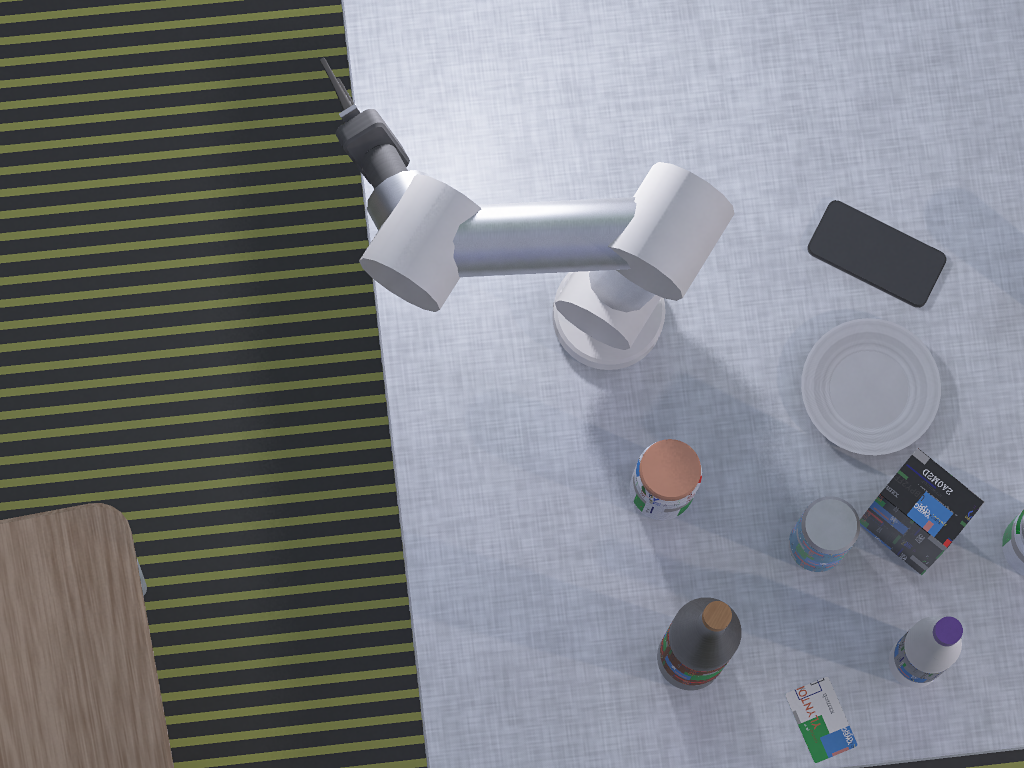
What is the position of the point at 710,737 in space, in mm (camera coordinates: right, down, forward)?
(225, 400, 3872)

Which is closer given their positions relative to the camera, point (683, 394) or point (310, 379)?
point (683, 394)

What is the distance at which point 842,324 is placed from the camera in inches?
156.24

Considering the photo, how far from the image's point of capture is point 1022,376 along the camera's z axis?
3984mm

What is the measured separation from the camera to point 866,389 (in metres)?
3.968

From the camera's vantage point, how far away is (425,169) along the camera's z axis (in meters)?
4.008

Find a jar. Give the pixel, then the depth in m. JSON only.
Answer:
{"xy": [665, 479], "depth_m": 3.817}

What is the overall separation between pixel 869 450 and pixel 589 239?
0.579 metres

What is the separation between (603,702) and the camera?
12.716ft

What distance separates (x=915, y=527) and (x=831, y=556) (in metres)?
0.104

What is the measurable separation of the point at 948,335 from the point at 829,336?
14.3 centimetres

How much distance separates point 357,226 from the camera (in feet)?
15.214

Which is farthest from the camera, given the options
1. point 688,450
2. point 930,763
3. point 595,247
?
point 930,763

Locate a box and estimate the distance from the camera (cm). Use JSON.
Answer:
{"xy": [920, 512], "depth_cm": 376.6}

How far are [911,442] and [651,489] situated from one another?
13.13 inches

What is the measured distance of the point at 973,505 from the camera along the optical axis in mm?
3770

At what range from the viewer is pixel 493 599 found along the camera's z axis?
12.785ft

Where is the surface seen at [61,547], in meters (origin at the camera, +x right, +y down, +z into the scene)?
(-0.534, 0.194, 4.055)

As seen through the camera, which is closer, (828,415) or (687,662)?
(687,662)
